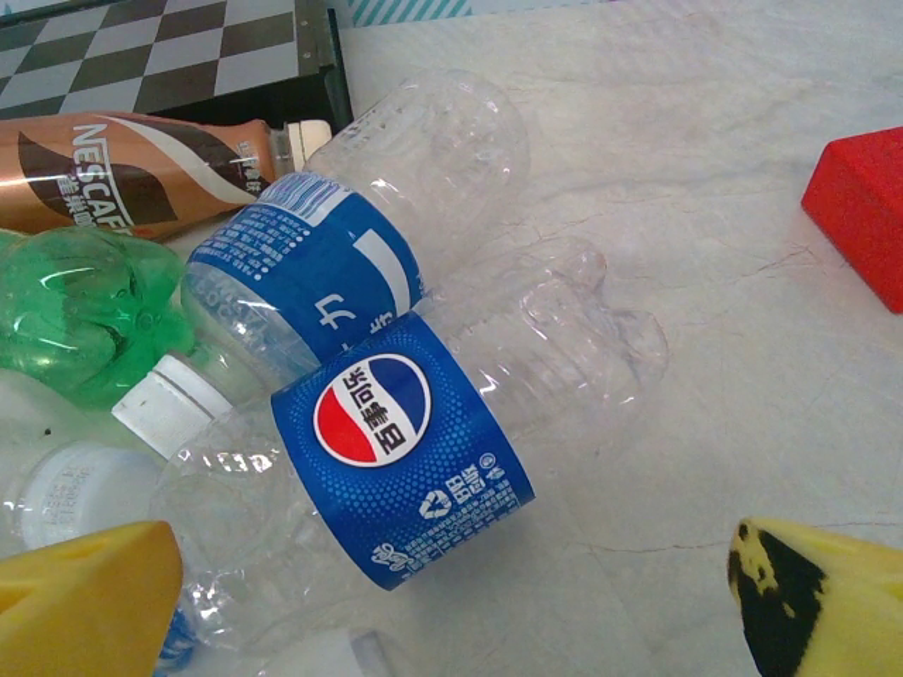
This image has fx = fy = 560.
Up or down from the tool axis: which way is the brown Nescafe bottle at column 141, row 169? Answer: Up
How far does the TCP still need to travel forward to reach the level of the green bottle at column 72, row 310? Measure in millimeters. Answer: Approx. 87 mm
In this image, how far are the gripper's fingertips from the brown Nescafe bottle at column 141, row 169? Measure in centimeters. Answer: Approx. 20.4 cm
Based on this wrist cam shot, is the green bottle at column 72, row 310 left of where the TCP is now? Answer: Yep
